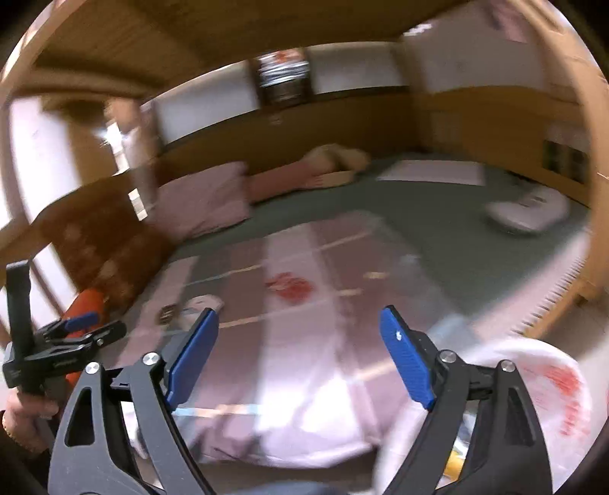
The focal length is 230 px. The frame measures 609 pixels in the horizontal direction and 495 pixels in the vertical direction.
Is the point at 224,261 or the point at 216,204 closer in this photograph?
the point at 224,261

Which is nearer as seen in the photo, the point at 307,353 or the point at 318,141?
the point at 307,353

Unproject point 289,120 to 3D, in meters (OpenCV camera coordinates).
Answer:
(-0.082, -0.818, 1.358)

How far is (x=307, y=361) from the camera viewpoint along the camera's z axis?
33.9cm

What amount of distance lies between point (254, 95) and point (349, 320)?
1529 millimetres

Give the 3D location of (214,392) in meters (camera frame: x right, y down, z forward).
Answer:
(-0.144, 0.238, 0.314)

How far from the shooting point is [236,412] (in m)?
0.277

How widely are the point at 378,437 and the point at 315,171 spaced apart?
1148 mm

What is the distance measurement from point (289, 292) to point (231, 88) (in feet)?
4.838

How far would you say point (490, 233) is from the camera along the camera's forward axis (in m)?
0.474

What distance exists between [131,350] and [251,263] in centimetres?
42.1

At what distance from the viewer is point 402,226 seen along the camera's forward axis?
2.055 ft

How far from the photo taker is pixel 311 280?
52.6cm

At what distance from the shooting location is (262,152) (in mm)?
1425

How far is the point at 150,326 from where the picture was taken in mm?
500

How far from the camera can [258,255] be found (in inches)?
27.08

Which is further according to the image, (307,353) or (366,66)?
(366,66)
